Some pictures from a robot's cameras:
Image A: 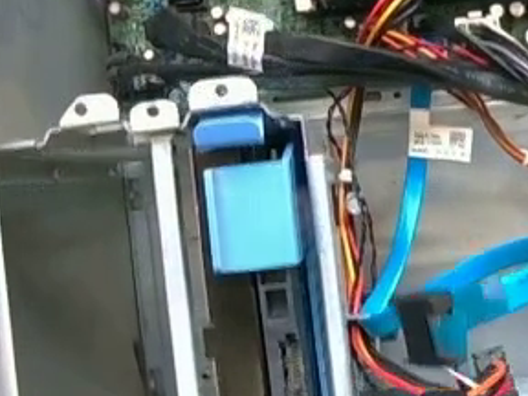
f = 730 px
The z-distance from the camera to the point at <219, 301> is 0.192 m.
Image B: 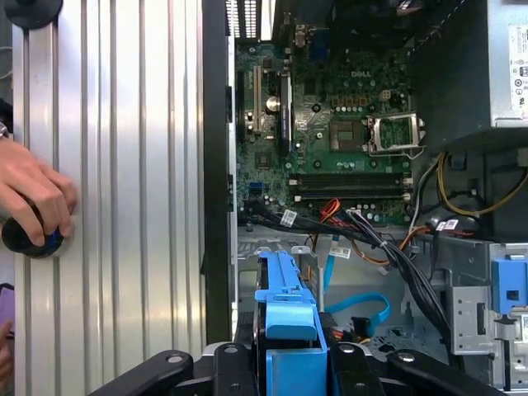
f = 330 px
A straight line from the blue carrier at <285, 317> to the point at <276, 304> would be 0.011 m long.
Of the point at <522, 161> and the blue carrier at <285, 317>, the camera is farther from the point at <522, 161>.
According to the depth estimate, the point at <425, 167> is 0.443 m from the camera.
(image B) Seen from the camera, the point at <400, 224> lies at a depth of 0.437 m.
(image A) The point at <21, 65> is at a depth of 0.238 m.
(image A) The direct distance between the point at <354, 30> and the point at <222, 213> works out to 0.152 m.
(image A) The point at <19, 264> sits 0.244 m from the camera.
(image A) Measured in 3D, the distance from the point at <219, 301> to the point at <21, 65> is 0.105 m.
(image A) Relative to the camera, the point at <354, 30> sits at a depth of 0.308 m.
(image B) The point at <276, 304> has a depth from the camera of 0.127 m.
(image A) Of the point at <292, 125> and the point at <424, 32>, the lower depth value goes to the point at <292, 125>.
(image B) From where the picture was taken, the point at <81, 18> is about 0.451 m away.
